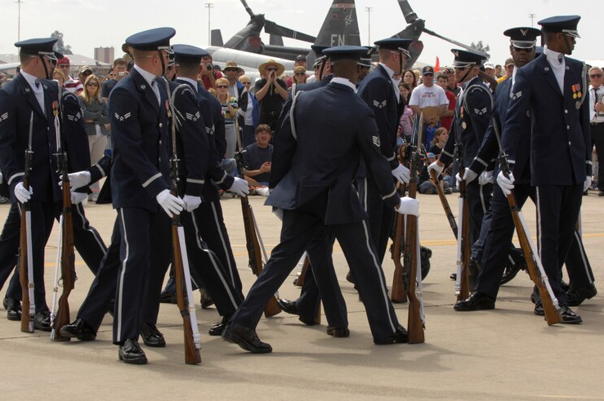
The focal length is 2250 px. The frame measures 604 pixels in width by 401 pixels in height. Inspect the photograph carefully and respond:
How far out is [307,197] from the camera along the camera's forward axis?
45.5 feet

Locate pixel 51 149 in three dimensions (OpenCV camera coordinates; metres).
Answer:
(-1.73, -0.35, 15.53)

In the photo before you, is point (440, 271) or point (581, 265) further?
point (440, 271)

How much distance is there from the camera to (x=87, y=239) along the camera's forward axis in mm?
16139

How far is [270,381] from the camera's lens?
471 inches

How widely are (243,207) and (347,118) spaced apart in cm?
280

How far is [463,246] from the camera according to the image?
1757 centimetres

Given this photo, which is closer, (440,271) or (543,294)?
(543,294)

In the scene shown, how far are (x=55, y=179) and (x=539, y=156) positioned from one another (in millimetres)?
3526

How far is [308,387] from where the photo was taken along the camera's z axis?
11731 millimetres

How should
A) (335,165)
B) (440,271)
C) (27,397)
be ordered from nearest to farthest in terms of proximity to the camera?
(27,397)
(335,165)
(440,271)

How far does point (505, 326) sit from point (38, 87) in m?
3.67

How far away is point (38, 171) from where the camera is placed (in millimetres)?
15439

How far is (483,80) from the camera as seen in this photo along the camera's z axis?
1910 centimetres

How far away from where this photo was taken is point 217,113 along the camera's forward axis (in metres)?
15.8

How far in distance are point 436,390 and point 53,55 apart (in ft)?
17.2

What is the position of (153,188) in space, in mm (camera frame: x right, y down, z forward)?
(-856, -71, 12930)

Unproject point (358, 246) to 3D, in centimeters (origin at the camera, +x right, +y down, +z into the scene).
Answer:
(35, 29, 1408)

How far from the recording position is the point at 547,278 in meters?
15.8

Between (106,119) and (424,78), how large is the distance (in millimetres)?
4936

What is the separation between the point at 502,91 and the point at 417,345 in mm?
3808

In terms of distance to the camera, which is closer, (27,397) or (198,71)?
(27,397)

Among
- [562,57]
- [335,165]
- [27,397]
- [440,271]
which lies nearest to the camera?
[27,397]
